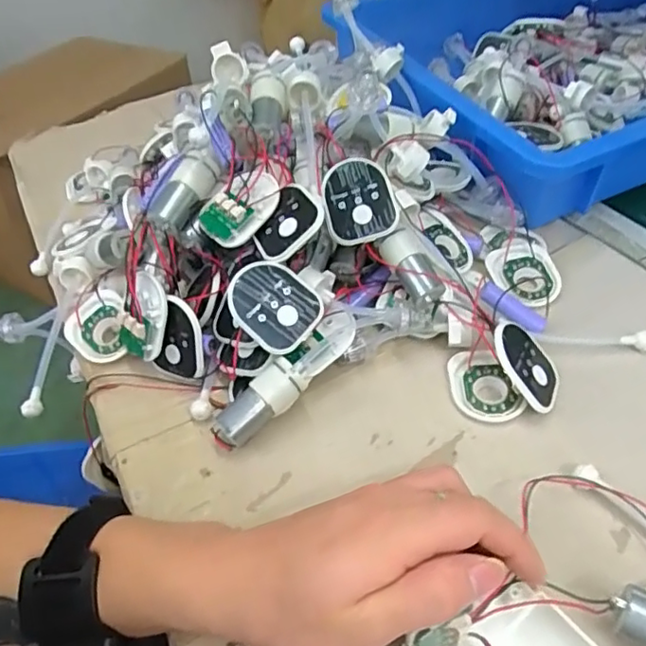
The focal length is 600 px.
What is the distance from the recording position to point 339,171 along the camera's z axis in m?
0.419

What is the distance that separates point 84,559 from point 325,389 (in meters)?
0.186

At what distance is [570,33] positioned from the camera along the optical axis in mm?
741

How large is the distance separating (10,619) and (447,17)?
0.787m

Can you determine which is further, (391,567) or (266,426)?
(266,426)

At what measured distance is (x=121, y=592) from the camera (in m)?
0.259

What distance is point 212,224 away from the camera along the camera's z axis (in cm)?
41.1

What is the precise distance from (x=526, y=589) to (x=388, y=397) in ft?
0.497

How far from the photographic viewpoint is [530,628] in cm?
27.7

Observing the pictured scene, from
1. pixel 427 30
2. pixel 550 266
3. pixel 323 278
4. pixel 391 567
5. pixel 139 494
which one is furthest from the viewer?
pixel 427 30

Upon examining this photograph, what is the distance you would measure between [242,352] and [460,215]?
0.244 m

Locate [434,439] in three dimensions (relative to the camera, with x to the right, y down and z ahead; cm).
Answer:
(6.9, 7.2, 37.0)

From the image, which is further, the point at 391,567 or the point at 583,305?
the point at 583,305

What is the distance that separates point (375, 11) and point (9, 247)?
49.93 inches

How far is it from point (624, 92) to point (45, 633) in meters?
0.692

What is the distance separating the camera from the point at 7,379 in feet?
5.687

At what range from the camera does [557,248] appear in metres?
0.498

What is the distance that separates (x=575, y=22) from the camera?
0.757 meters

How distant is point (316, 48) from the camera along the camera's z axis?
52.0 centimetres

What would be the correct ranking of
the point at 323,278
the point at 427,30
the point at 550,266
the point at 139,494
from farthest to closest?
the point at 427,30, the point at 550,266, the point at 323,278, the point at 139,494

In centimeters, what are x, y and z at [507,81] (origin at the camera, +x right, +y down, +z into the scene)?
(17.0, -22.2, 55.1)

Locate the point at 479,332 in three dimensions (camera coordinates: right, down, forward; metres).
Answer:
(0.106, 0.007, 0.402)

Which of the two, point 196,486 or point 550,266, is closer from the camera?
point 196,486
